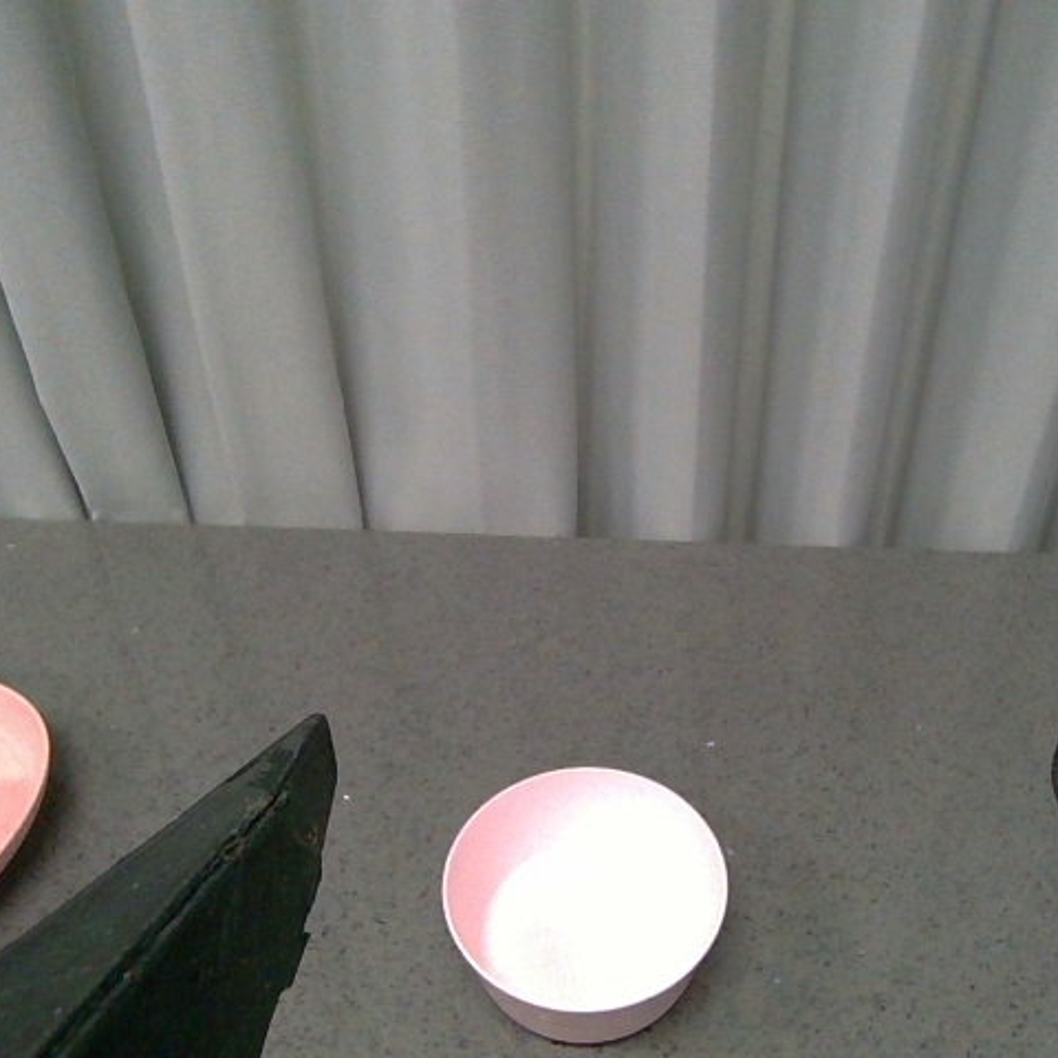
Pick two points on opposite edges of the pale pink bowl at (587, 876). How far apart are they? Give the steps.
Actual size ~ 12.4 cm
Opposite edges: (490, 801), (681, 991)
Size in the image = sqrt((681 - 490)**2 + (991 - 801)**2) = 269 px
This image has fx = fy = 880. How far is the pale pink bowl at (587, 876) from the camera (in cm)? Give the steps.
Distance = focal length * actual size / size in the image = 880 * 12.4 / 269 = 40.6 cm
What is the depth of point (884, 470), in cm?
71.8
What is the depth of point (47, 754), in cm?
46.2
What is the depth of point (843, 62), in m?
0.563
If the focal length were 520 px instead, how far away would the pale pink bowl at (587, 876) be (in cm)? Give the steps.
Distance = focal length * actual size / size in the image = 520 * 12.4 / 269 = 24.0 cm
